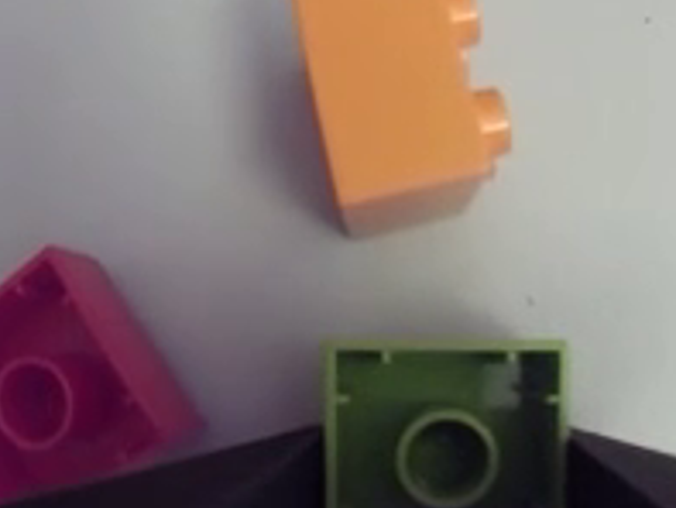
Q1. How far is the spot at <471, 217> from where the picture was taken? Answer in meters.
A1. 0.123 meters

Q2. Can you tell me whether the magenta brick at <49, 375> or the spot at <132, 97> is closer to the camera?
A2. the magenta brick at <49, 375>

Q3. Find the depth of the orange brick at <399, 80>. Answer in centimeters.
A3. 9.4 centimeters

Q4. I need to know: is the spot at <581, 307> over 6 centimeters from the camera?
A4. yes

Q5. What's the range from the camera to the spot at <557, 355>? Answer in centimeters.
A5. 9.4 centimeters

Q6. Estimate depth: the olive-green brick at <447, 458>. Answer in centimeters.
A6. 9.3 centimeters

